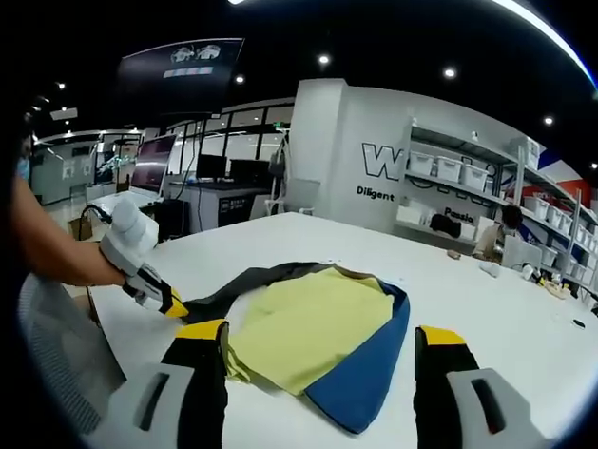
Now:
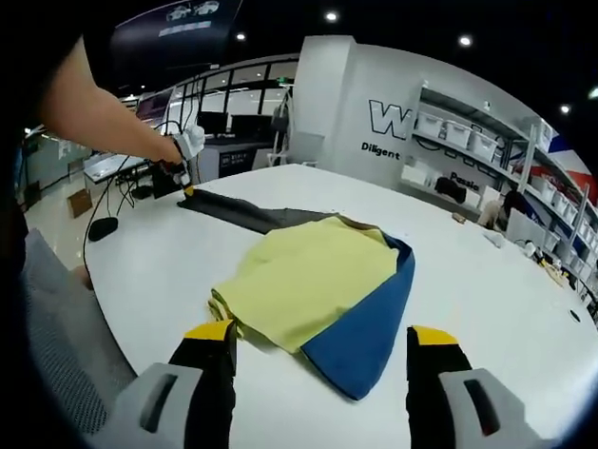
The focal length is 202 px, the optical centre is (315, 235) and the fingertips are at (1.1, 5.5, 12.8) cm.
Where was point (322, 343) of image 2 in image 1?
[324, 386]
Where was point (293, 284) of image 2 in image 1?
[295, 334]
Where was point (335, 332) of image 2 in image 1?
[335, 375]
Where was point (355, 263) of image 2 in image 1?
[352, 312]
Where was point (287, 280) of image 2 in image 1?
[290, 330]
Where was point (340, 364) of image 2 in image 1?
[341, 404]
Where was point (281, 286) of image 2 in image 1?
[285, 336]
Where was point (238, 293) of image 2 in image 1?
[245, 342]
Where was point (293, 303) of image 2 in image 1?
[295, 352]
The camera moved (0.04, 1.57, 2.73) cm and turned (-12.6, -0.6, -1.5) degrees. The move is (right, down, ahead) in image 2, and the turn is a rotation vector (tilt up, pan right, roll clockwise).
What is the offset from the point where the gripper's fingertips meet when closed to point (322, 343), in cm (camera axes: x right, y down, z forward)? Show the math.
Match in image 1: (324, 386)
Lens distortion: too large to triangulate
Depth by eye ≈ 19.6 cm
Right of the camera ≈ 0.9 cm
Down from the camera ≈ 11.6 cm
Offset = (right, down, depth) − fingertips = (0.9, 11.6, 19.6) − (1.1, 5.5, 12.8) = (-0.2, 6.1, 6.8) cm
Between the fingers? no
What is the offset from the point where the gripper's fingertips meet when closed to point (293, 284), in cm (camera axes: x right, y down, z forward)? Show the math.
Match in image 1: (295, 334)
Lens distortion: small
Corrected for the turn = (295, 334) rotated by (12.6, 0.6, 1.5) degrees = (297, 283)
Shift in x = 297 − 293 = 4 px, too small to triangulate
Depth by eye ≈ 27.4 cm
Right of the camera ≈ -3.0 cm
Down from the camera ≈ 6.8 cm
Offset = (right, down, depth) − fingertips = (-3.0, 6.8, 27.4) − (1.1, 5.5, 12.8) = (-4.1, 1.3, 14.6) cm
Between the fingers? no
